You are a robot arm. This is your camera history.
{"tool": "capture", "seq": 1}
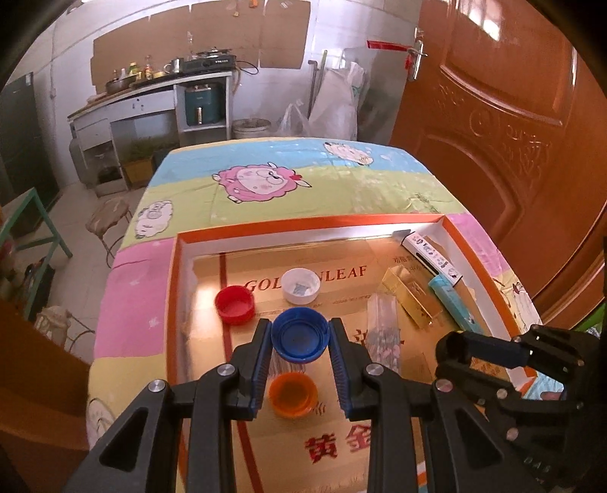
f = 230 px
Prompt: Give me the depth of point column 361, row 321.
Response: 6.9 inches

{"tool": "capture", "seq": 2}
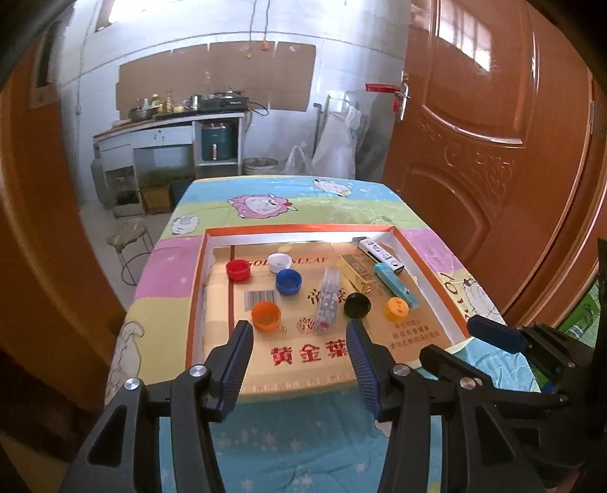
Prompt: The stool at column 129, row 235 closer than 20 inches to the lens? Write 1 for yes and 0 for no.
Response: 0

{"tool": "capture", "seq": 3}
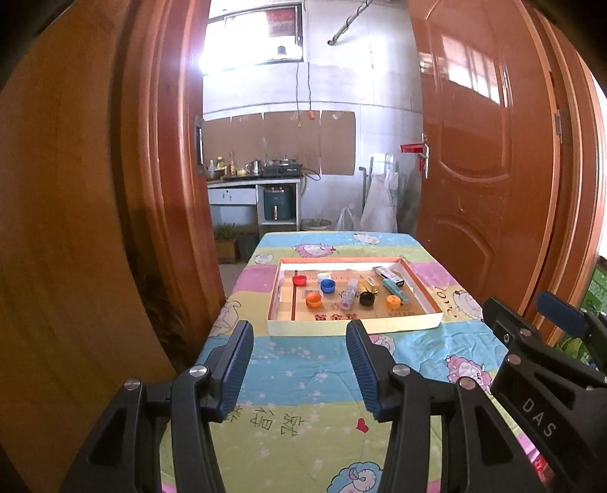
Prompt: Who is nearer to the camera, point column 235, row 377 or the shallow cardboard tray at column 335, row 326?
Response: Point column 235, row 377

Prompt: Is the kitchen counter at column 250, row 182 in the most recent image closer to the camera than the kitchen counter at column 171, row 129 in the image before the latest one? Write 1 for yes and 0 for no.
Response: 0

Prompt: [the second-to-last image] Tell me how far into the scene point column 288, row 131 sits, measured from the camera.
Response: 68.9 inches

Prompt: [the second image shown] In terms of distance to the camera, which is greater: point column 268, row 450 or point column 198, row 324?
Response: Point column 198, row 324

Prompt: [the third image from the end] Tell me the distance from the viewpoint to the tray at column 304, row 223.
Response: 8.2 inches

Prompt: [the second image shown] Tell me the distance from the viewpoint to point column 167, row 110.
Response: 54.8 inches

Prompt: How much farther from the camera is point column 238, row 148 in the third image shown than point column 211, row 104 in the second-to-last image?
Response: 36.0 inches

